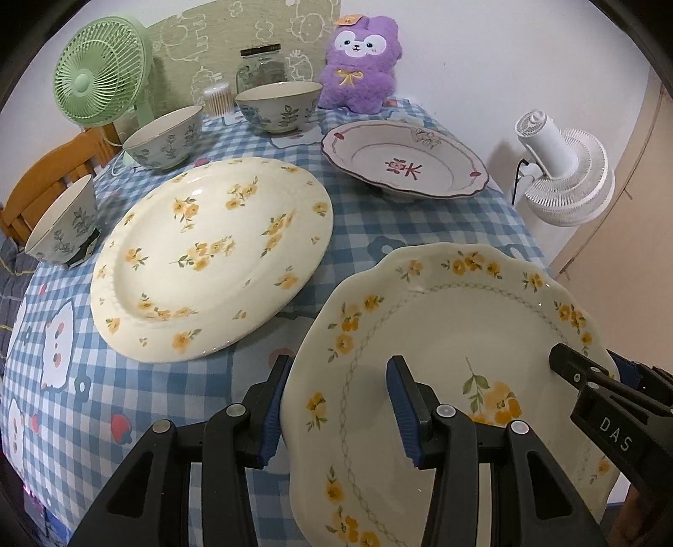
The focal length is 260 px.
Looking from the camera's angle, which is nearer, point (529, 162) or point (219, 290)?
point (219, 290)

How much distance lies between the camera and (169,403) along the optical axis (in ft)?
0.421

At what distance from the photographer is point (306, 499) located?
0.071m

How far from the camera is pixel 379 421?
112mm

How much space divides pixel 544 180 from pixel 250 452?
2.308 ft

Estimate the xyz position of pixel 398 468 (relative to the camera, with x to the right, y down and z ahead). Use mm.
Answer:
(27, 81, 98)

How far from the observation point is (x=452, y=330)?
143 mm

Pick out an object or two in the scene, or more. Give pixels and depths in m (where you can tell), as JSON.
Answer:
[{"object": "green desk fan", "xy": [101, 72]}, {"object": "blue-white checked tablecloth", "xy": [177, 379], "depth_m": 0.137}, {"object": "purple plush toy", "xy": [362, 63]}]

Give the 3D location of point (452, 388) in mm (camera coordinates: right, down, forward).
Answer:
(62, 52, 127)

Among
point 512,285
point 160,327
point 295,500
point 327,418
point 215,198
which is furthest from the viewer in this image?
point 215,198

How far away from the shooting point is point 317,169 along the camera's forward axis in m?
0.257

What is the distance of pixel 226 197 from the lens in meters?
0.216

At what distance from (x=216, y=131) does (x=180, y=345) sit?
1.337 feet

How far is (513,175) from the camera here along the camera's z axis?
617 mm

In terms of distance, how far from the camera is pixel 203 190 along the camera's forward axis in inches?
8.37

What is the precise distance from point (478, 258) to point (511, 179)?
0.742m

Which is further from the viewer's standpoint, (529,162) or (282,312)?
(529,162)

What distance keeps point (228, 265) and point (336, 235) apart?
0.087 metres
